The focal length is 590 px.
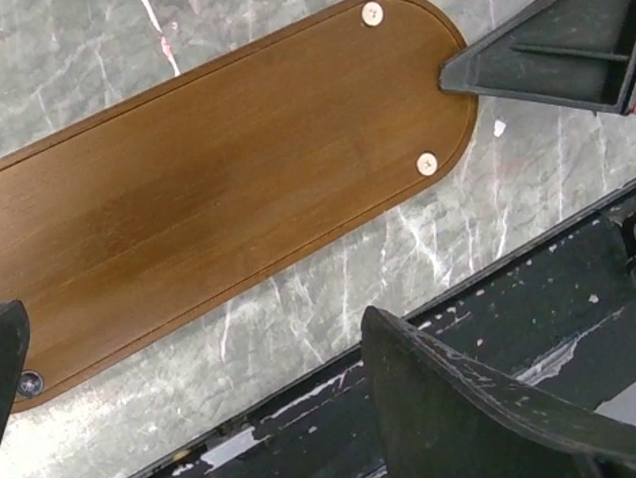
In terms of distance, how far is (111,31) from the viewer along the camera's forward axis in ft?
0.882

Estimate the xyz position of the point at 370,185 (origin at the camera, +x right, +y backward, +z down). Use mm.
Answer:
(25, -306, -27)

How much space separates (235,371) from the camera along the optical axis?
0.303 metres

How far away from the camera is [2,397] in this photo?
122 mm

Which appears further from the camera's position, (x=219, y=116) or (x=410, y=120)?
(x=410, y=120)

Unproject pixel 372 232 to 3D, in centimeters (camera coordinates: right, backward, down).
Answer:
(2.9, -33.8, -0.3)

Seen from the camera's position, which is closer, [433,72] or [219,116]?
[219,116]

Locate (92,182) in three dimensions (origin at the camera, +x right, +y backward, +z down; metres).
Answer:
(-0.098, -0.243, -0.025)

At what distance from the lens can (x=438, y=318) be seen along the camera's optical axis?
0.360 metres

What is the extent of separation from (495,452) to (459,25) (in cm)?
32.1

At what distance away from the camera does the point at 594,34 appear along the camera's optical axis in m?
0.297

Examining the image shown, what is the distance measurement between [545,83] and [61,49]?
23.4 cm

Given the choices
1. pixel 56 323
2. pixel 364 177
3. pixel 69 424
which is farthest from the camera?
pixel 364 177

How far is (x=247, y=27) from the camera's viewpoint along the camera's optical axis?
0.985ft

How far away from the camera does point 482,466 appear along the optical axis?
0.285ft

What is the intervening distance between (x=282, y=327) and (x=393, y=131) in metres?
0.117

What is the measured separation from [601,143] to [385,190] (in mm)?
183

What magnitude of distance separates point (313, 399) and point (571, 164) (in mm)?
224

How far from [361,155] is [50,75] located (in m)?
0.155

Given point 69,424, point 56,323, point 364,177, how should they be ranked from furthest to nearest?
1. point 364,177
2. point 69,424
3. point 56,323

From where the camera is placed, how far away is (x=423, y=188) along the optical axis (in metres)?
0.323

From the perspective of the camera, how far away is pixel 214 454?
30.0cm

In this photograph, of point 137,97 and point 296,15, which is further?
point 296,15
